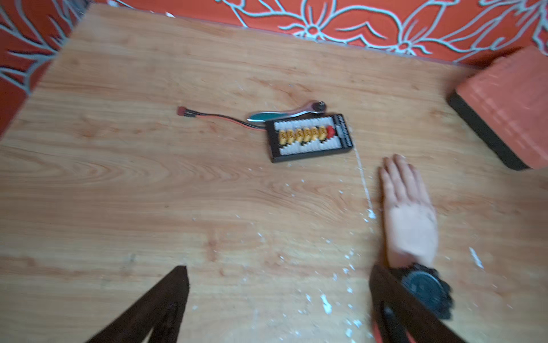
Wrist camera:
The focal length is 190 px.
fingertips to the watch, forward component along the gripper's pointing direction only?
approx. 8.1 cm
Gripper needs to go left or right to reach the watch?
right
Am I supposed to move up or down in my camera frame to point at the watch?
down
